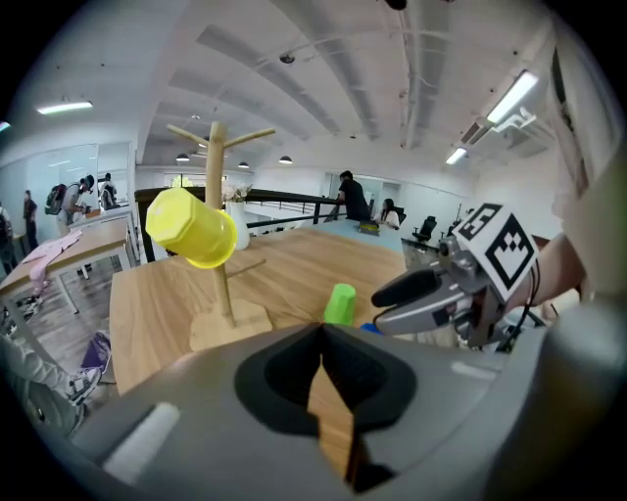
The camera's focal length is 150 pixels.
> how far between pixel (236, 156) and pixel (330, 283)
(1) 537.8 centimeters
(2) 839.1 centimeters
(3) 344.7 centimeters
(2) 839.1 centimeters
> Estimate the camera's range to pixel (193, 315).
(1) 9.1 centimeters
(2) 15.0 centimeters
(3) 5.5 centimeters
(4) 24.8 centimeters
(4) 24.8 centimeters
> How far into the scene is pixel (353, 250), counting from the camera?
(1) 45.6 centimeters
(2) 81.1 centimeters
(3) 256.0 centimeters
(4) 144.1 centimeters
(2) 81.1 centimeters
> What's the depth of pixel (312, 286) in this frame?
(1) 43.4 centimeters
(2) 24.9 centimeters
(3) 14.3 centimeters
(1) 43.4 centimeters
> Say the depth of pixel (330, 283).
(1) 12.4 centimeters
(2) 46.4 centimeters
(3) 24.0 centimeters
(2) 46.4 centimeters
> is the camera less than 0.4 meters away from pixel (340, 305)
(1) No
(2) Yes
(2) Yes
